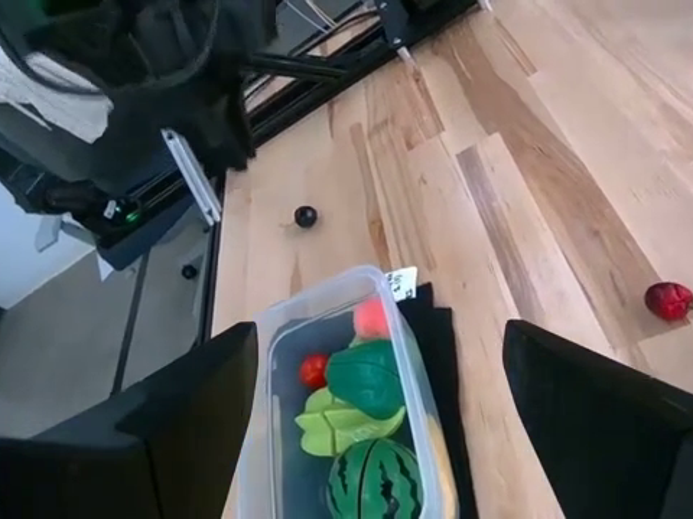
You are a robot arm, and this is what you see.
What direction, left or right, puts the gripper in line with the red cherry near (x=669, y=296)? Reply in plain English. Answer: To reach the red cherry near (x=669, y=296), the hand has to go right.
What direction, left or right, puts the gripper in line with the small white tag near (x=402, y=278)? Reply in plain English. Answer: To reach the small white tag near (x=402, y=278), the hand has to go right.
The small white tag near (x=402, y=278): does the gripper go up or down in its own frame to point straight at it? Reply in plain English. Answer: In the gripper's frame, the vertical direction toward the small white tag near (x=402, y=278) is down.
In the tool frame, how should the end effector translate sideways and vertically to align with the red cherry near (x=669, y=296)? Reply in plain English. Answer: The in-plane displacement from the gripper axis to the red cherry near (x=669, y=296) amounts to 6.9 inches right and 2.2 inches down.
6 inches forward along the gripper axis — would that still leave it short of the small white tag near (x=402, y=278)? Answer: Yep.
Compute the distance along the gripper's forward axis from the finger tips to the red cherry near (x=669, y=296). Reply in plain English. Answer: The along-axis distance from the fingertips to the red cherry near (x=669, y=296) works out to 5.8 inches.
